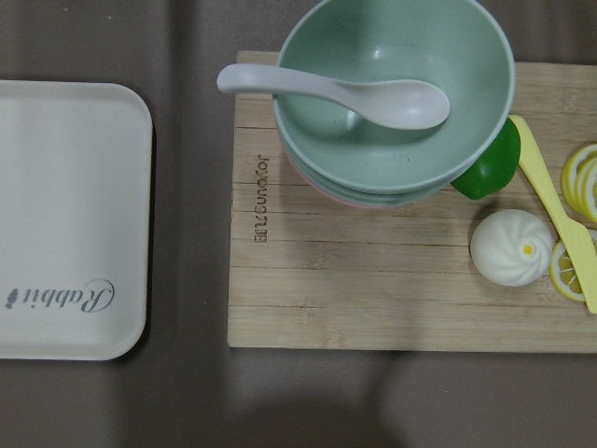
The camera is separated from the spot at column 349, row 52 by 28.9 cm.
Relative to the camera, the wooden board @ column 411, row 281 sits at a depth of 35.2 cm.
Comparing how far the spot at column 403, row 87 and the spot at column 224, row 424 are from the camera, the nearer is the spot at column 403, row 87.
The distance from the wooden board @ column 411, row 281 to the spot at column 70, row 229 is 28.5 cm.
